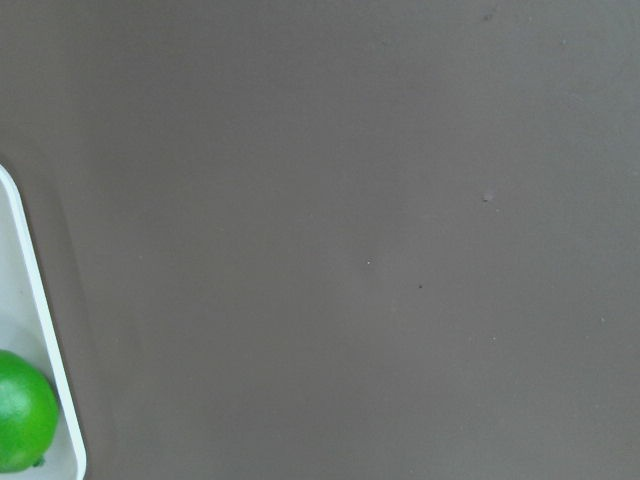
| the point at x=443, y=268 depth (from camera) | 258mm |
| est. distance the point at x=80, y=452 to the point at x=589, y=92 | 352mm |
| Euclidean the point at x=228, y=169–the point at x=443, y=268 | 132mm |
